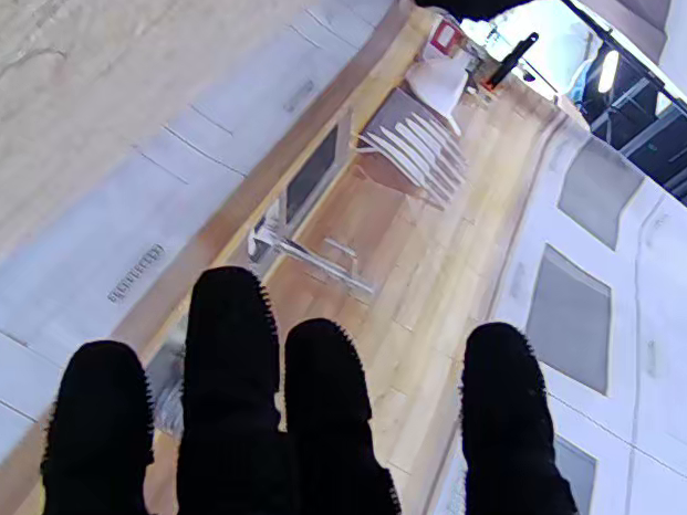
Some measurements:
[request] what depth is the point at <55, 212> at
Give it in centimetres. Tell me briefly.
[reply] Roughly 57.8 centimetres from the viewpoint.
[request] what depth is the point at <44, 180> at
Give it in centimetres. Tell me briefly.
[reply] Roughly 51.4 centimetres from the viewpoint.
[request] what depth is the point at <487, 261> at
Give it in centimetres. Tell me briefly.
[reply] Roughly 78.0 centimetres from the viewpoint.
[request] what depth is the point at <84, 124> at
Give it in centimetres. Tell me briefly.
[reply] Roughly 51.2 centimetres from the viewpoint.
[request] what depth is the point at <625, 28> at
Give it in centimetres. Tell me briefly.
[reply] Roughly 209.7 centimetres from the viewpoint.
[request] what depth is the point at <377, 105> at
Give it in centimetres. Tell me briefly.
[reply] Roughly 87.0 centimetres from the viewpoint.
